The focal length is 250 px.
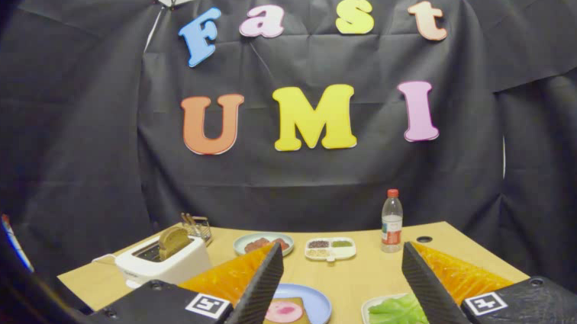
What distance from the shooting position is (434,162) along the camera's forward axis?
0.94 m

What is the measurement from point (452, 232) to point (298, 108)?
2.776 ft

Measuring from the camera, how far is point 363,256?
67.4 centimetres

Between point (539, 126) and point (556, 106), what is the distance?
128mm

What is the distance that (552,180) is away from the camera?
1.597ft

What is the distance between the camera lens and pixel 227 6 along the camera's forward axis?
1071mm

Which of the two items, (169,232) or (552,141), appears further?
(552,141)

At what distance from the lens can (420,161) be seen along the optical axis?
958 mm

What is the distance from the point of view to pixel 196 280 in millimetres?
100

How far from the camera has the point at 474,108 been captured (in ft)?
2.73

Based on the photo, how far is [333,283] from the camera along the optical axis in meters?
0.54

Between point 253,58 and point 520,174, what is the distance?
4.414 ft

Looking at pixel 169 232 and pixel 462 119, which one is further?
pixel 462 119

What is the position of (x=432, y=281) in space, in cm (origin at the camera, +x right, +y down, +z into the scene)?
(6.0, 6.6, 8.5)

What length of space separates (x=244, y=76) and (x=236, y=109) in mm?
180

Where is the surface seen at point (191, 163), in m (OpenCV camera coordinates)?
(-0.470, 0.019, 1.111)

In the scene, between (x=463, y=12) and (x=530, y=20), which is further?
(x=463, y=12)
